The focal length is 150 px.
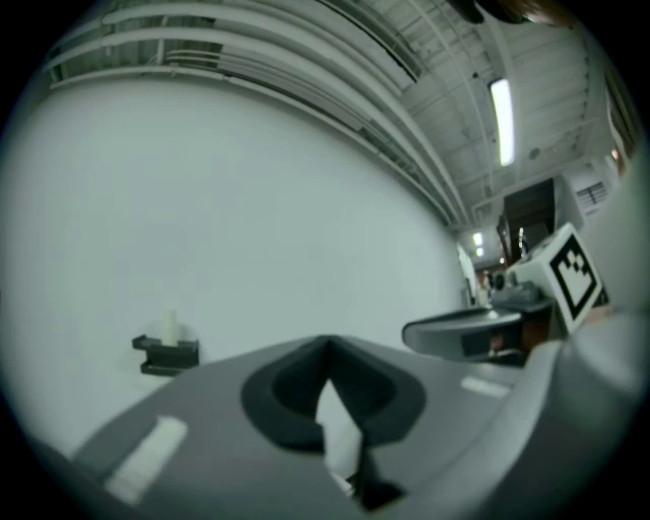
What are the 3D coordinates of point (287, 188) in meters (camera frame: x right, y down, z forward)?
(-0.183, -0.334, 0.656)

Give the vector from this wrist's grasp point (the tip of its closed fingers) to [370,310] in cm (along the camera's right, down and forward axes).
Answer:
(22.2, 21.5, 67.5)

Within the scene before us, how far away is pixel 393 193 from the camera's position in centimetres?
137.2

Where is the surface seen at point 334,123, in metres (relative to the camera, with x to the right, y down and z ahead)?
(0.054, -1.032, 0.920)

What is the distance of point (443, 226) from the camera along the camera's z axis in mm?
2534

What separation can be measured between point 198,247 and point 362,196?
0.977 metres

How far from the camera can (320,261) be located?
0.671 metres

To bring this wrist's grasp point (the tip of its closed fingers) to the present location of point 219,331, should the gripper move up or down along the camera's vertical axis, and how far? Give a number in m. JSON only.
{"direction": "down", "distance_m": 0.164}

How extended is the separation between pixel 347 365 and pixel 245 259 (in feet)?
1.656

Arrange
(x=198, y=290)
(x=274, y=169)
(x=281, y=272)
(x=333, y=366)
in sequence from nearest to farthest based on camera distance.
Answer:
(x=333, y=366)
(x=198, y=290)
(x=281, y=272)
(x=274, y=169)

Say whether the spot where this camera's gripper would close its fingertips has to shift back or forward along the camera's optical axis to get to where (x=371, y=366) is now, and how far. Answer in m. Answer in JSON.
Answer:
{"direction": "back", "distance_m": 0.049}

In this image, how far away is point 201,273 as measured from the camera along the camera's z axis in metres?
0.393

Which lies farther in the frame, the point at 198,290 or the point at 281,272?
the point at 281,272

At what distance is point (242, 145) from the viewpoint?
1.821ft

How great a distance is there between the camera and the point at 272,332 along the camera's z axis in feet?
1.576

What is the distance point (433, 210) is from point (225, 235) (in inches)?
116.72

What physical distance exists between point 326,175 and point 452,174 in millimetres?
2242

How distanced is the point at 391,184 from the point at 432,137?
896 mm

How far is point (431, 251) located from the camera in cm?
166.6

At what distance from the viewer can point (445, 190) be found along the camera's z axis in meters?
1.801

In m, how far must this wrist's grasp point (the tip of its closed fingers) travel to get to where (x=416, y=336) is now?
0.073

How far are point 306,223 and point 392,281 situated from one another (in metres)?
0.689

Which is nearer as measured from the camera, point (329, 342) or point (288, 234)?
point (329, 342)

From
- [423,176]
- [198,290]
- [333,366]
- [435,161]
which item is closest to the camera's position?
[333,366]

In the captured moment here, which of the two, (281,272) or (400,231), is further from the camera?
(400,231)

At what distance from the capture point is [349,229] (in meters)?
0.842

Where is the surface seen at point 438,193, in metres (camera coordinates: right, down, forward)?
(1.705, -1.037, 1.944)
